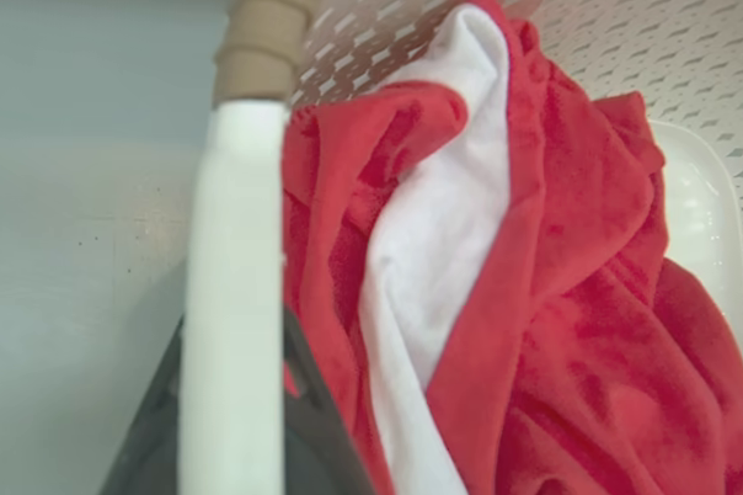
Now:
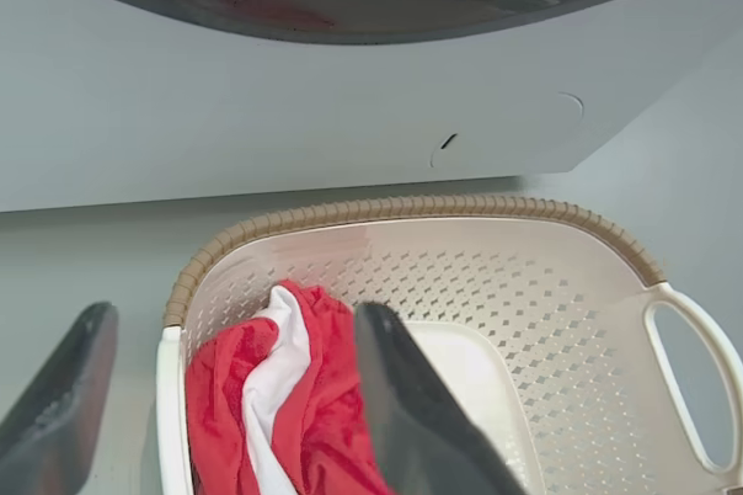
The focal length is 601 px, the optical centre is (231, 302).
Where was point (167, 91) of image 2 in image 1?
out of view
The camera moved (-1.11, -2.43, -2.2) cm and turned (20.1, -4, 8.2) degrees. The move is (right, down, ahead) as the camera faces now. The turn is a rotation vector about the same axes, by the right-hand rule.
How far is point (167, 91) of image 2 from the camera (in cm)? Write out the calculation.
Same point in image 1: out of view, so can't triangulate
Depth ≈ 31.9 cm
